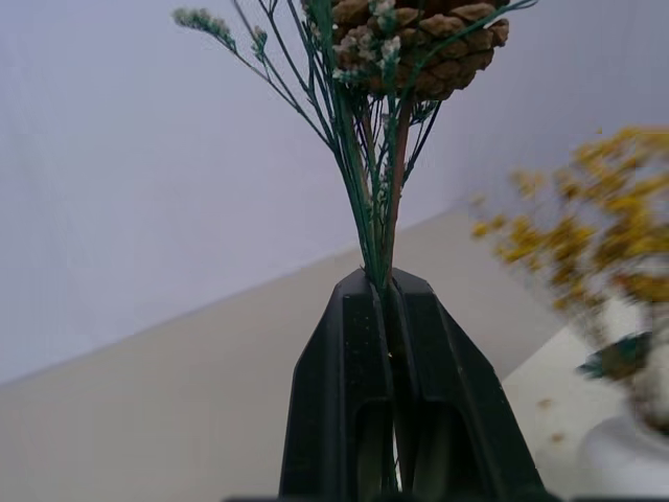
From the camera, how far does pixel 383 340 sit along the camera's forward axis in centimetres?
7.0

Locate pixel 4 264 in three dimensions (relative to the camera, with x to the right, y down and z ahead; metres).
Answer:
(-0.359, 0.011, 0.441)

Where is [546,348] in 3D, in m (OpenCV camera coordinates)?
(0.262, 0.118, 0.510)

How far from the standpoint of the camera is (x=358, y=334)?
71 millimetres

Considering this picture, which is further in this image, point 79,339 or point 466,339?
point 79,339

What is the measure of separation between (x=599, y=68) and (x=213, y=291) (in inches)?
35.53

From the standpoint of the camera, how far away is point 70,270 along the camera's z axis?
485 mm

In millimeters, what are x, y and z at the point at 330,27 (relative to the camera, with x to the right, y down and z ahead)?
(-1, -49, 89)

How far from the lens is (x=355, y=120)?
92mm

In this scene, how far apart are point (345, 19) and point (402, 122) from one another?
25 millimetres

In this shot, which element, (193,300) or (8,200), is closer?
(8,200)

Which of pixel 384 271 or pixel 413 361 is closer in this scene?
pixel 413 361

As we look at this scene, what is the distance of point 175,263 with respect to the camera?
57.1cm

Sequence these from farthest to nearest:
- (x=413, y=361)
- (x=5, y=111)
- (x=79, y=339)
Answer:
1. (x=79, y=339)
2. (x=5, y=111)
3. (x=413, y=361)

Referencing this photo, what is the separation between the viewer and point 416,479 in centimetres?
7.1

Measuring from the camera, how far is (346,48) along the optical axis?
8.6 centimetres

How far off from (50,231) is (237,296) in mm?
292

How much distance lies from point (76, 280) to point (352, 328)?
527mm

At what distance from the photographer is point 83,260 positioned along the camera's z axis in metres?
0.492

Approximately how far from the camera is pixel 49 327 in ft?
1.606

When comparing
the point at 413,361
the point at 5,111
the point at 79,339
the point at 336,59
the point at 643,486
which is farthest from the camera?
the point at 79,339

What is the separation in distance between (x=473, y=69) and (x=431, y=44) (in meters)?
0.013

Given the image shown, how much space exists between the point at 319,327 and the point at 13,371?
0.567m
